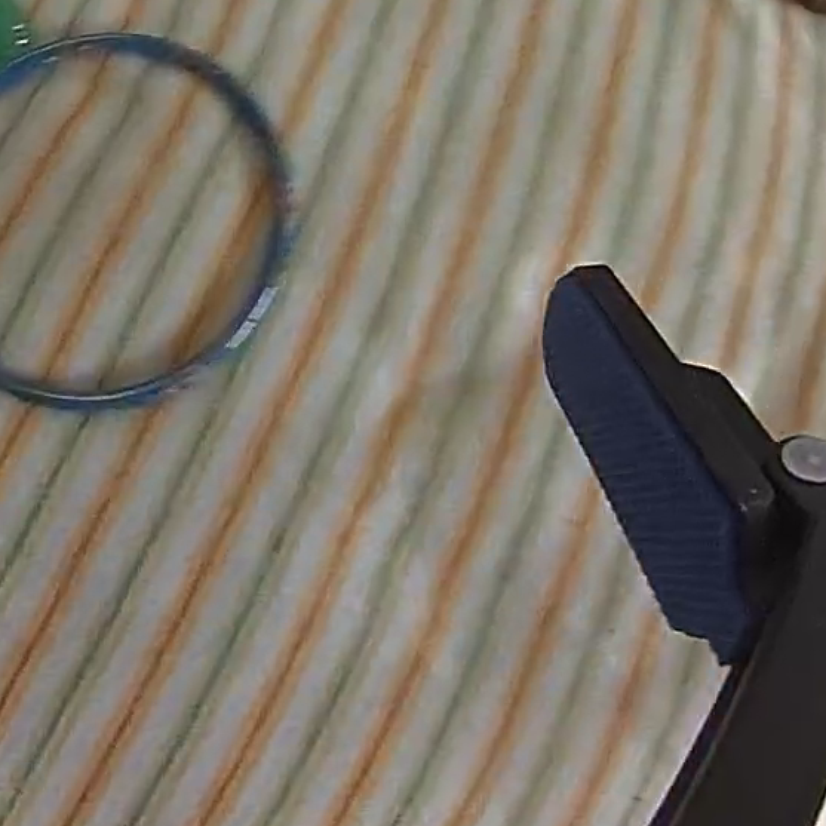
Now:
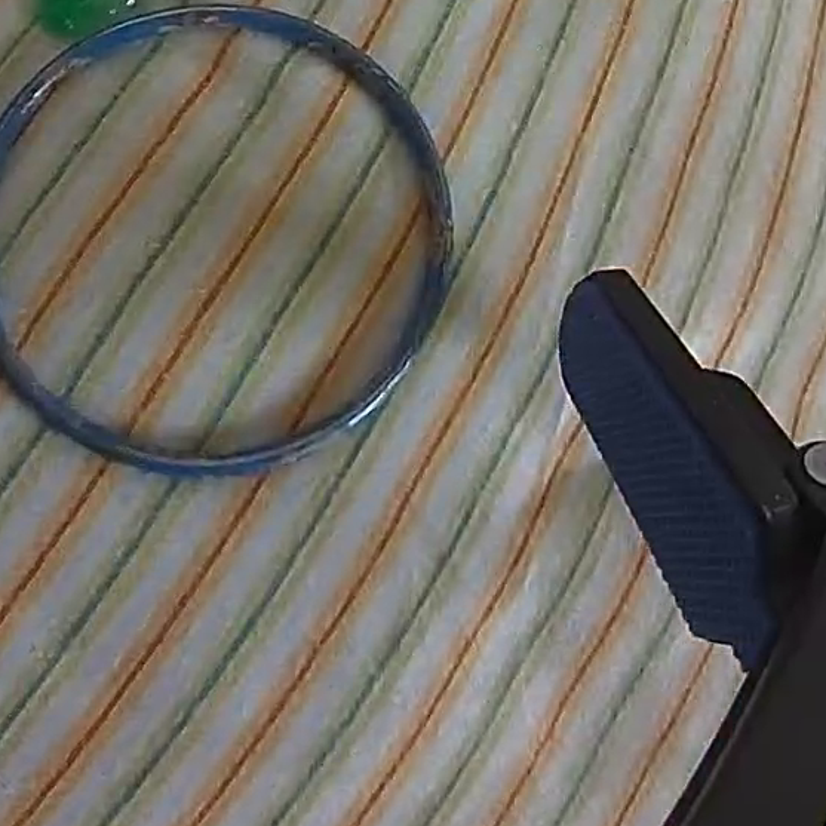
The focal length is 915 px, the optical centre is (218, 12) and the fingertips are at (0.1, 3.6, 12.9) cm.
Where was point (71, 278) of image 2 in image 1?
out of view
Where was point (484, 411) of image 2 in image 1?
[337, 339]
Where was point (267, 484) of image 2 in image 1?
[159, 411]
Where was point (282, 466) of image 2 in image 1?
[169, 395]
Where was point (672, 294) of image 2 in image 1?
[501, 229]
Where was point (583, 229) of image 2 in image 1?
[412, 181]
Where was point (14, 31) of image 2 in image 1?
out of view
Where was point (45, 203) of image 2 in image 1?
out of view
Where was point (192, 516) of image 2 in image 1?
[101, 443]
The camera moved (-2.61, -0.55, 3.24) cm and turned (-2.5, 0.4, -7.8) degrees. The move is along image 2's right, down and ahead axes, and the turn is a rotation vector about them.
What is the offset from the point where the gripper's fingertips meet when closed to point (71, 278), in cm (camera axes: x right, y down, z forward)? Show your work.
Same point in image 1: out of view, so can't triangulate
Depth ≈ 12.5 cm
Right of the camera ≈ -2.1 cm
Down from the camera ≈ 3.8 cm
Offset = (right, down, depth) − fingertips = (-2.1, 3.8, 12.5) − (0.1, 3.6, 12.9) = (-2.2, 0.2, -0.4) cm
Between the fingers? maybe
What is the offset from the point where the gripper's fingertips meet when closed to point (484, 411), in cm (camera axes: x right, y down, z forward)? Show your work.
Same point in image 1: (337, 339)
Lens distortion: too large to triangulate
Depth ≈ 11.6 cm
Right of the camera ≈ 3.7 cm
Down from the camera ≈ 5.6 cm
Offset = (right, down, depth) − fingertips = (3.7, 5.6, 11.6) − (0.1, 3.6, 12.9) = (3.6, 2.0, -1.3) cm
Between the fingers? maybe
